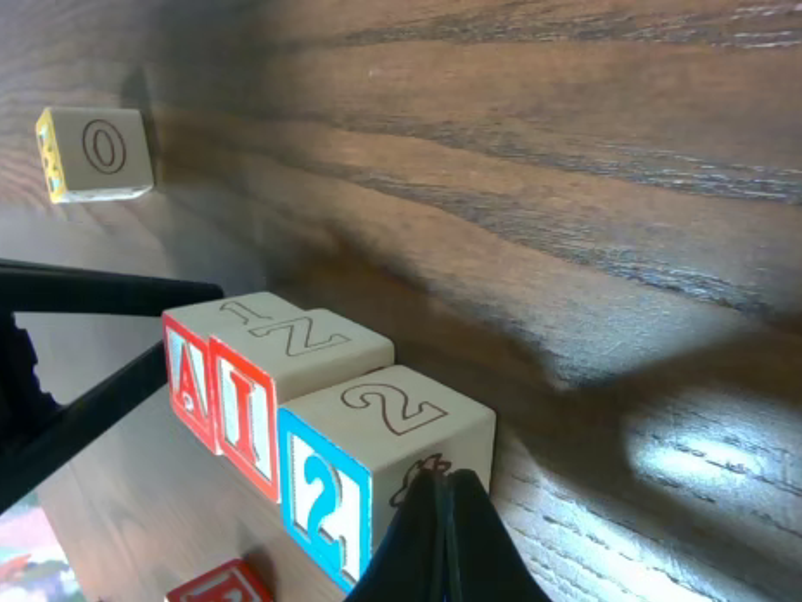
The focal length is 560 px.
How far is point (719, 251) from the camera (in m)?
0.07
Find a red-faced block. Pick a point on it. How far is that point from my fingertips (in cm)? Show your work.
Where the fingertips would meet: pixel (435, 515), depth ≈ 9.5 cm
Red-faced block: pixel (203, 595), depth ≈ 20.6 cm
Forward = object depth - fingertip depth = 20.6 - 9.5 = 11.1 cm
Right of the fingertips ≈ -8.7 cm
Down from the fingertips ≈ 7.2 cm
Total distance = √(forward² + right² + down²) = √(11.1² + (-8.7)² + 7.2²) = 15.8 cm
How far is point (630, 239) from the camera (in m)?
0.08
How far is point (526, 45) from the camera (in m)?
0.09
